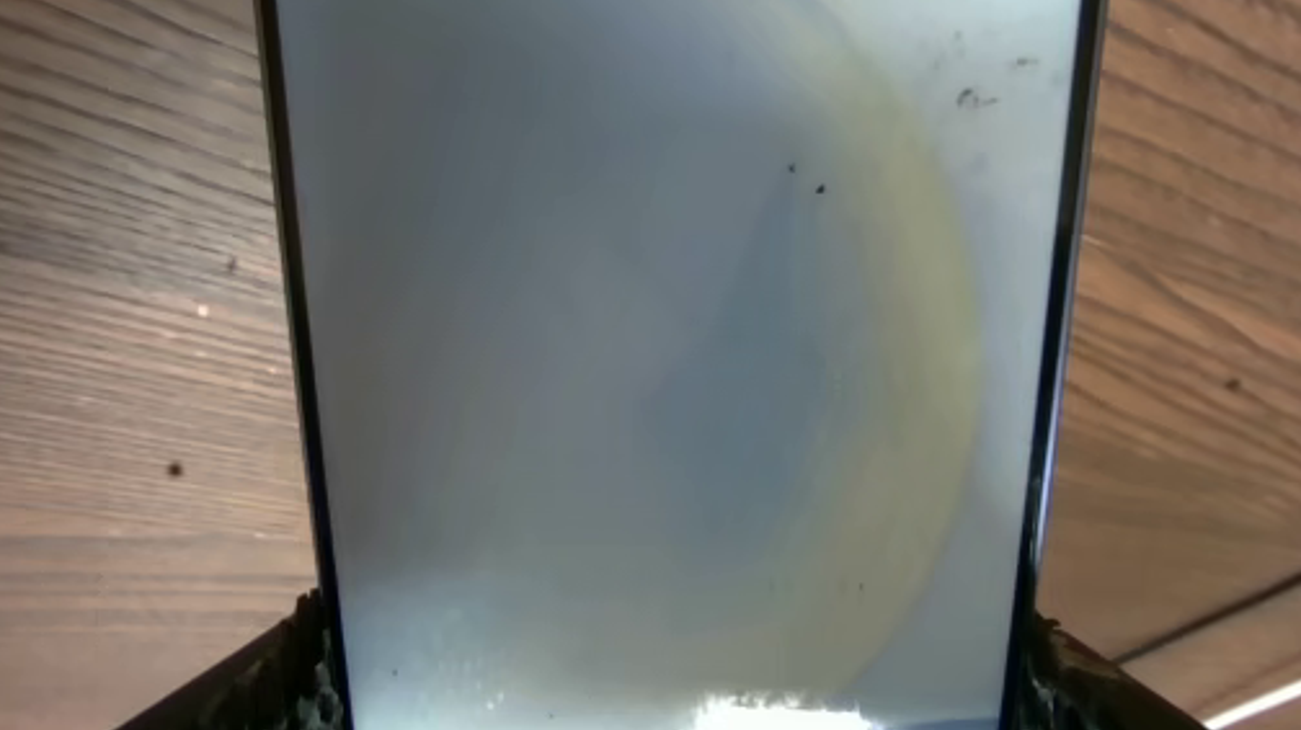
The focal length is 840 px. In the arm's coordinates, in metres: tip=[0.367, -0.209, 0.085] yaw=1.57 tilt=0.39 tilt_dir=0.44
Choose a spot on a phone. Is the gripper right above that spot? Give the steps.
Phone: pixel (677, 132)
Going straight down, the gripper lands at: (680, 666)
Error right in the picture ≈ 0.003 m
Error up in the picture ≈ 0.056 m
Picture right, in the arm's axes = (cos(yaw), sin(yaw)) = (cos(1.57), sin(1.57)) = (0.001, 1.000)
Picture up, in the arm's axes = (-sin(yaw), cos(yaw)) = (-1.000, 0.001)
Move = error right × picture right + error up × picture up = 0.003 × (0.001, 1.000) + 0.056 × (-1.000, 0.001) = (-0.056, 0.003) m
New position = tip + move = (0.367, -0.209) + (-0.056, 0.003) = (0.311, -0.206) m
Distance to move = √((-0.056)² + 0.003²) = 0.056 m
Lined up (within 0.02 m)? 0.056 ≥ 0.02, so no
